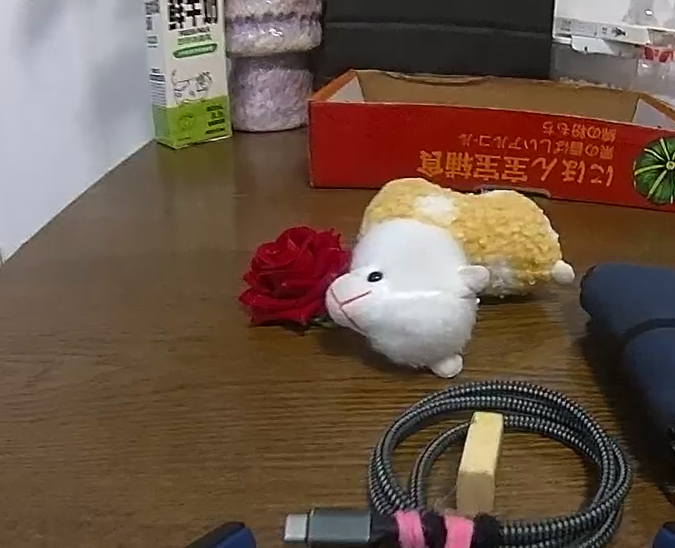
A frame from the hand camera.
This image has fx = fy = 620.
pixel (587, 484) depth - 196 mm
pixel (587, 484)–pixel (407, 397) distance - 83 mm
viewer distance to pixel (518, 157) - 462 mm
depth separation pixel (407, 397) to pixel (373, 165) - 237 mm
